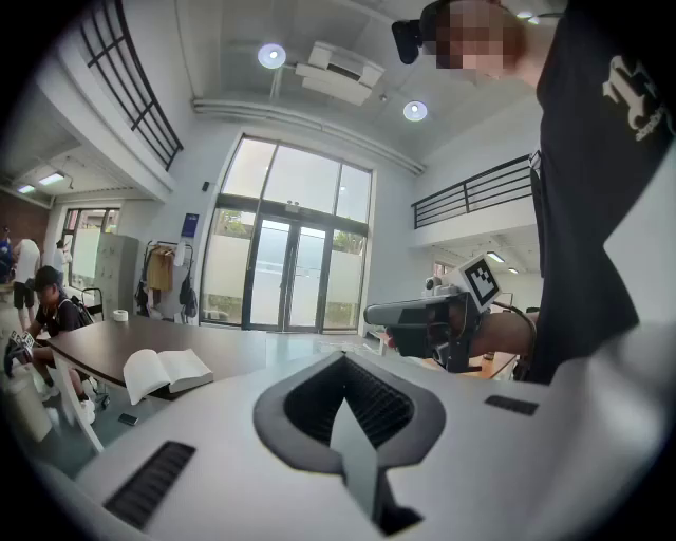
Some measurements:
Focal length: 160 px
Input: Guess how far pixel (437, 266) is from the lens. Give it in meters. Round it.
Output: Looks like 4.76 meters.
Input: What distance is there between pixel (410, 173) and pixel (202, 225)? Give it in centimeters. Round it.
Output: The distance is about 558 centimeters.
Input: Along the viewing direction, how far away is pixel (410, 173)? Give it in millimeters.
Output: Depth: 4265 millimeters.
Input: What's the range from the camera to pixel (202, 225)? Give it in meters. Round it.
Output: It's about 2.43 meters away.
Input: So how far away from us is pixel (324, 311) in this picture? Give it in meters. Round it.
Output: Looks like 3.60 meters.
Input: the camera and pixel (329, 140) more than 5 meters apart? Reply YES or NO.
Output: NO
